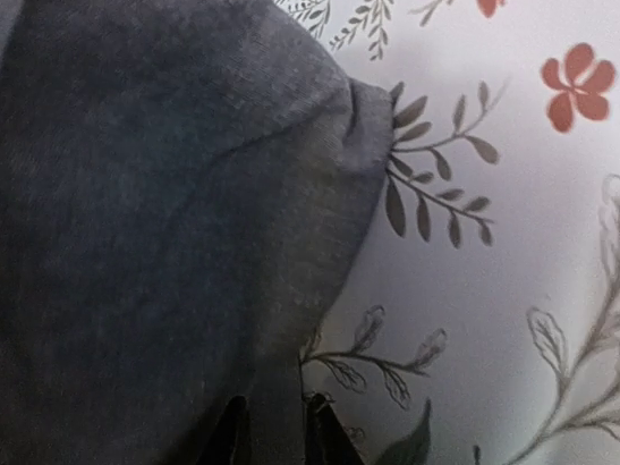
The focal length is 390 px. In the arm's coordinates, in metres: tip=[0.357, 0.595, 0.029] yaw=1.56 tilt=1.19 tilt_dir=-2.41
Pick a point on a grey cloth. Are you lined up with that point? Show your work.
Grey cloth: pixel (145, 175)
Where the gripper would land if it went straight down: (276, 410)
Error right in the image ≈ 0.023 m (measured in the arm's xy plane; from this camera angle, the point appears left of the landing spot)
Error up in the image ≈ 0.049 m
Image right, in the arm's axes = (cos(yaw), sin(yaw)) = (cos(1.56), sin(1.56)) = (0.011, 1.000)
Image up, in the arm's axes = (-sin(yaw), cos(yaw)) = (-1.000, 0.011)
Move = error right × image right + error up × image up = 0.023 × (0.011, 1.000) + 0.049 × (-1.000, 0.011) = (-0.049, 0.024) m
Goal = tip + move = (0.357, 0.595) + (-0.049, 0.024) = (0.308, 0.619) m
Distance to move = √((-0.049)² + 0.024²) = 0.055 m
Lined up (within 0.02 m)? 0.055 ≥ 0.02, so no
